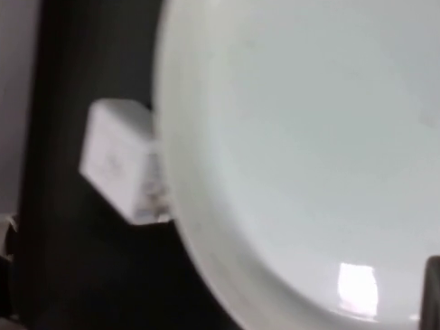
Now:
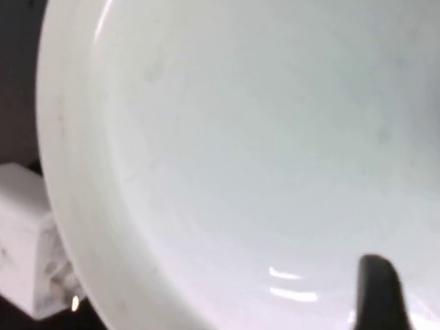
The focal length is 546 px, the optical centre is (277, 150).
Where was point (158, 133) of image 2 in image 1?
[249, 90]
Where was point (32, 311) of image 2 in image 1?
[129, 216]
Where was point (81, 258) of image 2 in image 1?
[173, 182]
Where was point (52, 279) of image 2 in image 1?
[149, 196]
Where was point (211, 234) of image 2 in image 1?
[277, 181]
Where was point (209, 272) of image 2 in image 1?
[270, 212]
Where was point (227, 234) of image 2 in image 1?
[289, 183]
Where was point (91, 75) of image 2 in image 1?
[205, 34]
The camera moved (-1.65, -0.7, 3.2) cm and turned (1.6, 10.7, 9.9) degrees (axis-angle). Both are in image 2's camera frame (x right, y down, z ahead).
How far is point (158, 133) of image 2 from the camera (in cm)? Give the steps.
Same point in image 1: (249, 90)
Lens distortion: small
With the camera's turn undone = (249, 90) rotated by (-1.6, -10.7, -9.9) degrees = (136, 119)
Shift in x = 136 - 158 = -22 px
Pixels from centre = 136 - 277 = -141 px
Depth = (focal length * move right - pixels from centre * move ahead) / shift = (546 * (-1.65) - (-141) * 3.2) / (-22) = (-900.9 - (-451.2)) / (-22) = -449.7 / (-22) = 20.4 cm
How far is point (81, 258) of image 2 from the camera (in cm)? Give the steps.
Same point in image 1: (173, 182)
Lens distortion: small
With the camera's turn undone = (173, 182) rotated by (-1.6, -10.7, -9.9) degrees = (71, 227)
Shift in y = 227 - 258 = -31 px
Pixels from centre = 227 - 150 = 77 px
Depth = (focal length * move down - pixels from centre * move ahead) / shift = (546 * (-0.7) - 77 * 3.2) / (-31) = (-382.2 - 246.4) / (-31) = -628.6 / (-31) = 20.3 cm
